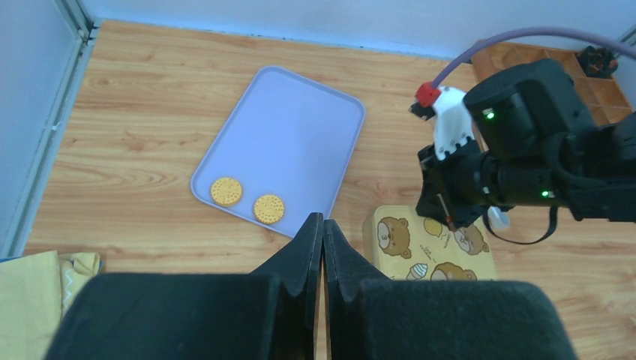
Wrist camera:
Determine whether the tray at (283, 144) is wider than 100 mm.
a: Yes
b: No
a
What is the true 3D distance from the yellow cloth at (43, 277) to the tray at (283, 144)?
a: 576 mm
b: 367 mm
b
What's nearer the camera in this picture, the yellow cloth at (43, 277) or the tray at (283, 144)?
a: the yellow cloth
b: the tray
a
